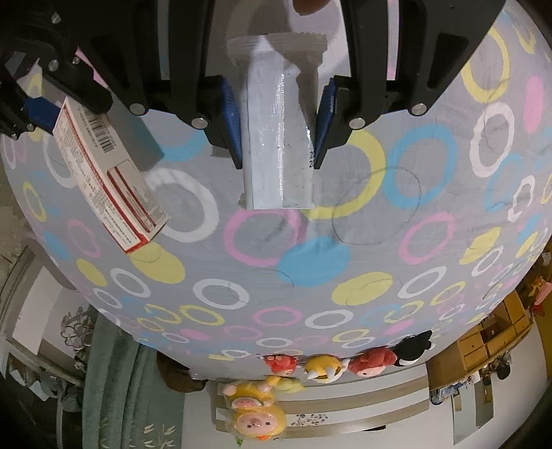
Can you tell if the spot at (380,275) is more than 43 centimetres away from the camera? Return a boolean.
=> false
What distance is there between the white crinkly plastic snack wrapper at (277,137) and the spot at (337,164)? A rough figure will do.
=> about 11 centimetres
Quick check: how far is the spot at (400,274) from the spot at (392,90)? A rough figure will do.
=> about 33 centimetres
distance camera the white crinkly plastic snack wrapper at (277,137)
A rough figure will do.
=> about 10 centimetres
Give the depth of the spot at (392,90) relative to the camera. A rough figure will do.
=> about 6 centimetres
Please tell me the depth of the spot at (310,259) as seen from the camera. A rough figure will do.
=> about 28 centimetres
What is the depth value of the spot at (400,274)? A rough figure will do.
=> about 31 centimetres
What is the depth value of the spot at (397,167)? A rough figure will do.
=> about 19 centimetres
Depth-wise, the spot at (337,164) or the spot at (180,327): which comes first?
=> the spot at (337,164)
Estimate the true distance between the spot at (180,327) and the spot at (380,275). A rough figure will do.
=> about 53 centimetres
